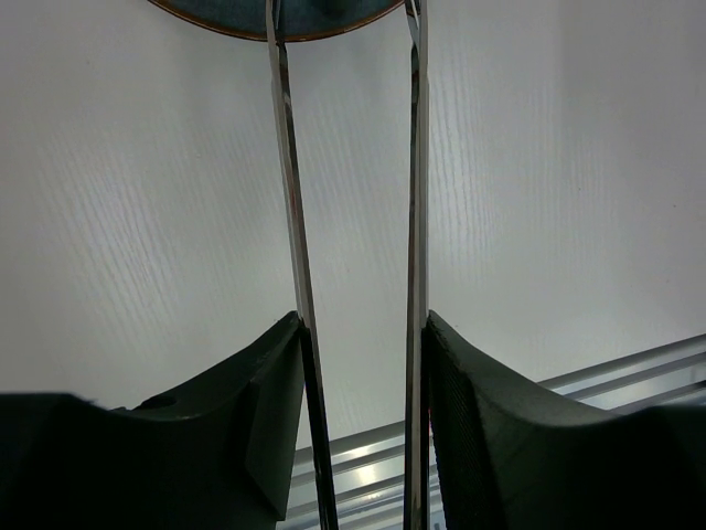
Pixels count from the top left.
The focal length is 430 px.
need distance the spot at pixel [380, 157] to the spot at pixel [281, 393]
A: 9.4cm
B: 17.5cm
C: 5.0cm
B
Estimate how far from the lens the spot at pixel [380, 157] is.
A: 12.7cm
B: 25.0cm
B
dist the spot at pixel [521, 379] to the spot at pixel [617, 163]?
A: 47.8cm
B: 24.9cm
B
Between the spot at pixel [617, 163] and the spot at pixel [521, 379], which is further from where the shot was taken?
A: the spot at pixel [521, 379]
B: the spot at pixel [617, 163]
B
